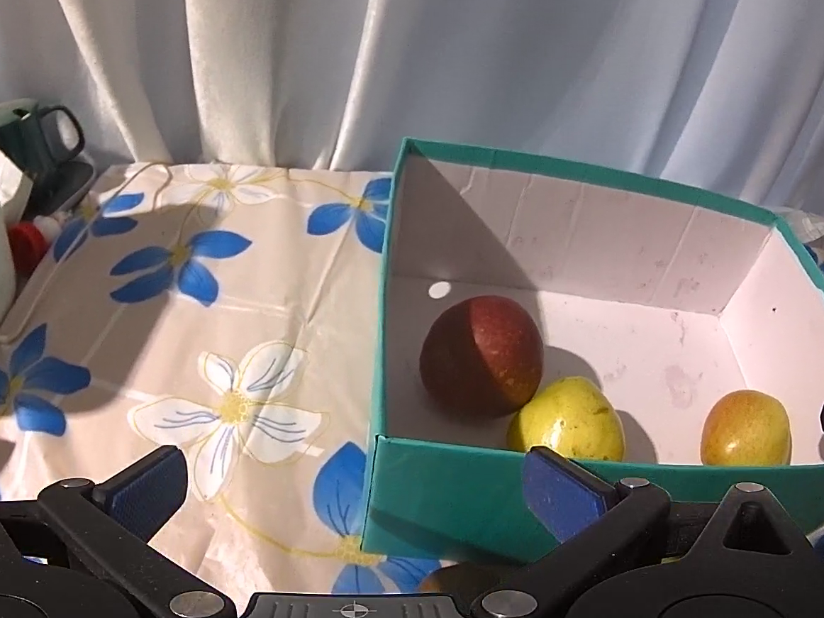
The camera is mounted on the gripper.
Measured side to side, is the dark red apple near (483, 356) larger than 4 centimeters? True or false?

True

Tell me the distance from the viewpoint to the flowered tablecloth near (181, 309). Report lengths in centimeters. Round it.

Approximately 35 centimeters

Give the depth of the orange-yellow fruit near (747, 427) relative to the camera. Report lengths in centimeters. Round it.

Approximately 23 centimeters

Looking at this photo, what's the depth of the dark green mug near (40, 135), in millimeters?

Approximately 412 millimeters

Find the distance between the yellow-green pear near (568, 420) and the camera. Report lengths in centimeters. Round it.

Approximately 23 centimeters

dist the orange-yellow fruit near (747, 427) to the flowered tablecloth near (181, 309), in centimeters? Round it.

Approximately 36 centimeters

